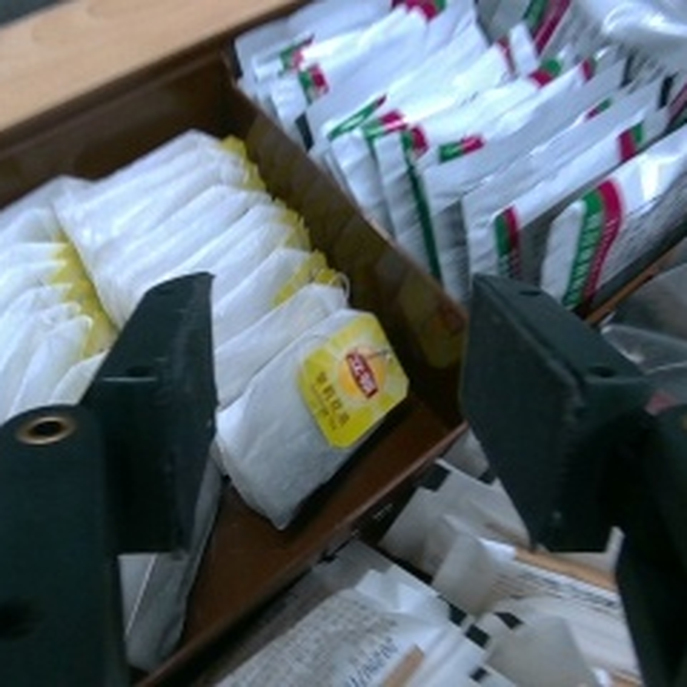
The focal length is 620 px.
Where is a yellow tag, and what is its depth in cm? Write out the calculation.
Position in the image: (350, 376)
Edges: (325, 341), (378, 419)
Apparent span = √((378 - 325)² + (419 - 341)²) = 94 px
True span ≈ 2.6 cm
Depth = focal length · true span / apparent span = 620 · 2.6 / 94 = 17.1 cm
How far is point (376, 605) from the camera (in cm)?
13.4
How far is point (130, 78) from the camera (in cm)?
17.0
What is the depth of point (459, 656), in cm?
12.2
